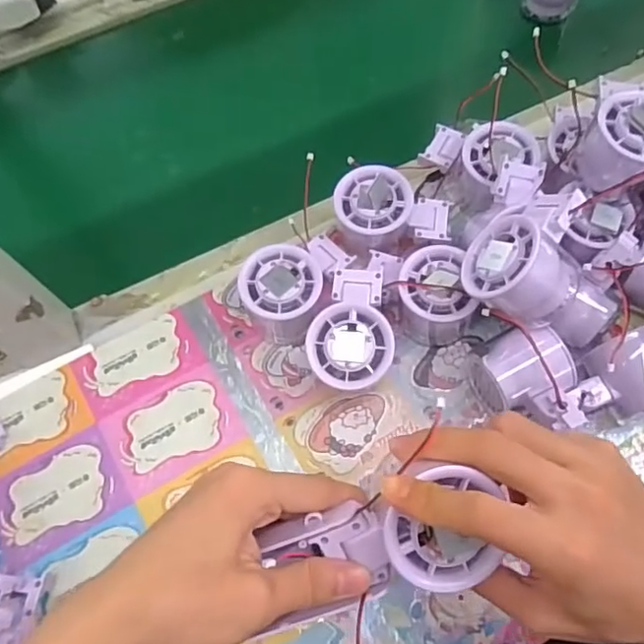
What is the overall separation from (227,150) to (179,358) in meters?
0.214

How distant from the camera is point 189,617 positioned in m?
0.234

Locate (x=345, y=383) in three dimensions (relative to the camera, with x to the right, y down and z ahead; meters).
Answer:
(0.016, 0.041, 0.384)

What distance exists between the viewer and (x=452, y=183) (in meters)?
0.493

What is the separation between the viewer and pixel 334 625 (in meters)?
0.368

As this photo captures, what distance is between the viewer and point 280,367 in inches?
17.37

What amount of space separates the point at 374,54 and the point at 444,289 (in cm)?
44.8

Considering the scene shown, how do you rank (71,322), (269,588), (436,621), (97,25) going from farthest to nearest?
(97,25) > (71,322) > (436,621) > (269,588)

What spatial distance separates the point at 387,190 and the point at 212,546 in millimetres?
287

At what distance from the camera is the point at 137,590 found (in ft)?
0.764

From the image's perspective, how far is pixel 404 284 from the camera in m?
0.408

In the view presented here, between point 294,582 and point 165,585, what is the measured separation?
0.182 ft

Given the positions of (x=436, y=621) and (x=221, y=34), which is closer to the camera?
(x=436, y=621)

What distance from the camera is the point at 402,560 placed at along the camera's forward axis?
25.6 cm

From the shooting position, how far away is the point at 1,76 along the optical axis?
628mm

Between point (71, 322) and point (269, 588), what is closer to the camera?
point (269, 588)

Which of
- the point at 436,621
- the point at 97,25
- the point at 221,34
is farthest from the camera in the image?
the point at 221,34

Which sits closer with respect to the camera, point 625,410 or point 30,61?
point 625,410

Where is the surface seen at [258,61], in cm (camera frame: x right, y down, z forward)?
(-7.6, -31.5, 72.5)

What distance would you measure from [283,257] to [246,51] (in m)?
0.414

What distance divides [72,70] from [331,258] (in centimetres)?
42.4

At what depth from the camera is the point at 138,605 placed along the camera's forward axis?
23.1cm

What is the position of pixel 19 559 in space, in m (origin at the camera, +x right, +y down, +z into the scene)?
(-0.203, 0.160, 0.394)
